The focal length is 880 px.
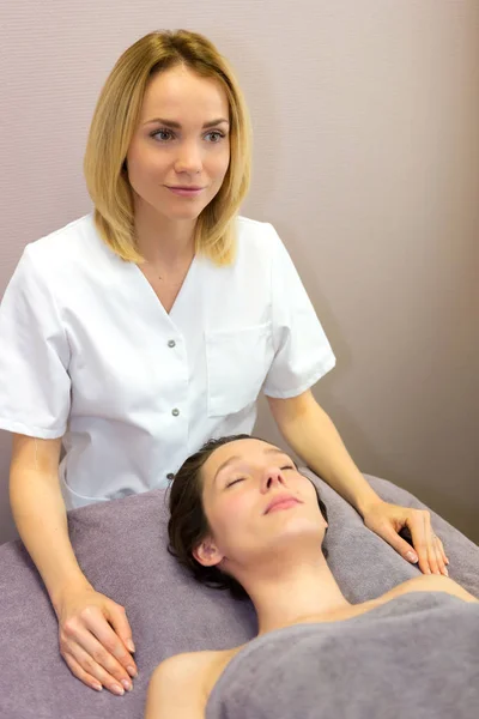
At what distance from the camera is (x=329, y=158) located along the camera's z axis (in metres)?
2.04

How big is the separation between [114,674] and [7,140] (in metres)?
1.05

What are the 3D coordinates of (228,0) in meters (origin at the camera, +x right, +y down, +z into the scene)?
(-0.02, -0.74, 1.82)

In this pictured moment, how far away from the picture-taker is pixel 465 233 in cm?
225

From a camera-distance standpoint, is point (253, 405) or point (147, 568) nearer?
point (147, 568)

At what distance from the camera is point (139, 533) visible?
4.95 ft

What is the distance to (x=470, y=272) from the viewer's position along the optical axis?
230 cm

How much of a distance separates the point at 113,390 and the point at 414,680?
28.0 inches

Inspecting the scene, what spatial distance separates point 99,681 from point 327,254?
1.19 m

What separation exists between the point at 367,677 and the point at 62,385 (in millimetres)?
712

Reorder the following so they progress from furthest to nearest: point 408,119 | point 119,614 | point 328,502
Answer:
point 408,119, point 328,502, point 119,614

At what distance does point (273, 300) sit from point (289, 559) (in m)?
0.53

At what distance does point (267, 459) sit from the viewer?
4.81ft

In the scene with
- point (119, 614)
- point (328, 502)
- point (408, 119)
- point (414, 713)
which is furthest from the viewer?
point (408, 119)

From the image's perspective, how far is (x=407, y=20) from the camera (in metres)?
1.97

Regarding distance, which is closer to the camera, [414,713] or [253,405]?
[414,713]

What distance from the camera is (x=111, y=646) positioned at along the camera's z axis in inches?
50.8

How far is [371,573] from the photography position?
1.43m

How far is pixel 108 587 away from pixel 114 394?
0.33 metres

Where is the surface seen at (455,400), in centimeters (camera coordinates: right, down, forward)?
(60, 11, 243)

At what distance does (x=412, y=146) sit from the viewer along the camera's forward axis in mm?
2098

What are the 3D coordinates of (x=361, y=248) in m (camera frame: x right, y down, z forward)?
(0.30, -0.27, 2.16)

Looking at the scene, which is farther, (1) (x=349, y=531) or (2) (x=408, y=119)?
(2) (x=408, y=119)
